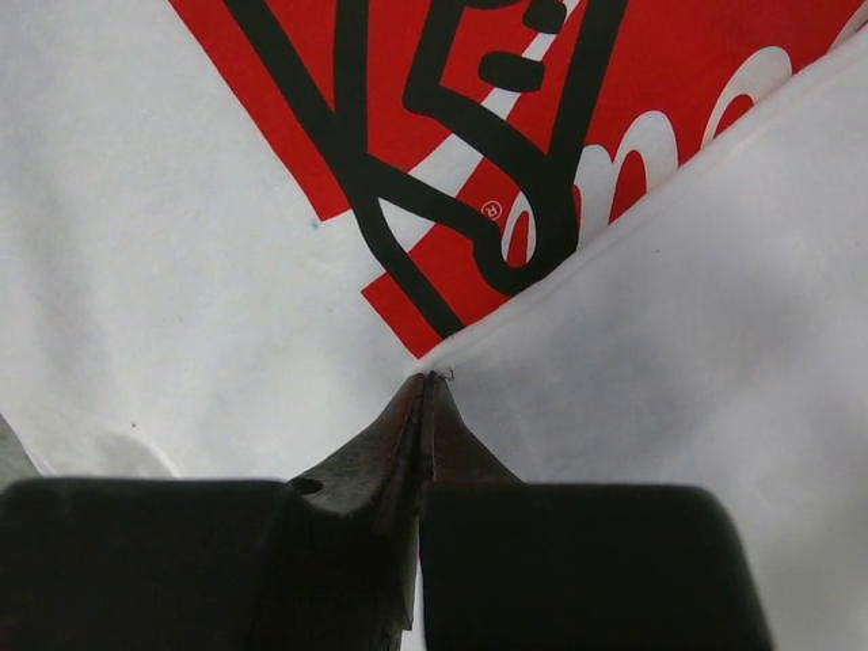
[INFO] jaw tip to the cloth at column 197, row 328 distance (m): 0.067
